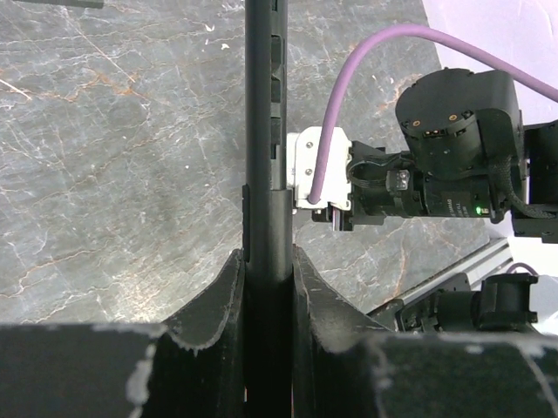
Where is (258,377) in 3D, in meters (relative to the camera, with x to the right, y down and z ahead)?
(-0.006, 0.046, 0.101)

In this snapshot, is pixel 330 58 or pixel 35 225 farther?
pixel 330 58

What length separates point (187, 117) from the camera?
377 millimetres

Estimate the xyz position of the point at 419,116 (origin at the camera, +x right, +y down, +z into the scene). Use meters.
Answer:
(0.091, -0.060, 0.243)

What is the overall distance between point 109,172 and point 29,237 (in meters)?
0.08

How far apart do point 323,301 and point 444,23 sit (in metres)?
0.83

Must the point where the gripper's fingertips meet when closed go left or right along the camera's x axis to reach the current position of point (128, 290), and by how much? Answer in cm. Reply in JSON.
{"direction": "left", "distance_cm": 12.3}

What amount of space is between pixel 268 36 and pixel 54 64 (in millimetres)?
293

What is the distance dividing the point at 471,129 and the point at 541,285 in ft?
1.05

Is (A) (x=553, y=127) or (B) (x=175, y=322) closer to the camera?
(B) (x=175, y=322)

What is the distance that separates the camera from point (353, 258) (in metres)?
0.49

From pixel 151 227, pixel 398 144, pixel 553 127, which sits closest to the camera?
pixel 553 127

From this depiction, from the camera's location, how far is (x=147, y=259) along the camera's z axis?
0.33 m

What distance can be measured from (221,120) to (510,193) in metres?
0.28

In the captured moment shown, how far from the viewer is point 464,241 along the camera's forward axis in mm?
667

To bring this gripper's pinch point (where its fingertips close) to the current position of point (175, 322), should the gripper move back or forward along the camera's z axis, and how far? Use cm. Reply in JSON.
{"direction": "back", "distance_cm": 7.0}

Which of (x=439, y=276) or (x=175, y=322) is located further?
(x=439, y=276)

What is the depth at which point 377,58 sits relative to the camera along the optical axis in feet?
1.98

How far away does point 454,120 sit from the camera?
22.9 centimetres

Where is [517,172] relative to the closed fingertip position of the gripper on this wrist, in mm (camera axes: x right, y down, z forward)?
(162, -44, 101)

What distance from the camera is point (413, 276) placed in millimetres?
559

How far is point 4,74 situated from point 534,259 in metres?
0.88

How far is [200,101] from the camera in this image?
1.281ft

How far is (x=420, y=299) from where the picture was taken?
545 mm

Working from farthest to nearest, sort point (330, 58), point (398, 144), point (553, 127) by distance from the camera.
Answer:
point (398, 144), point (330, 58), point (553, 127)

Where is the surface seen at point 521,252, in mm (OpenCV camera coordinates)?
(493, 88, 762)

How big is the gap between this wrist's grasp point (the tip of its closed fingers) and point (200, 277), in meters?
0.22
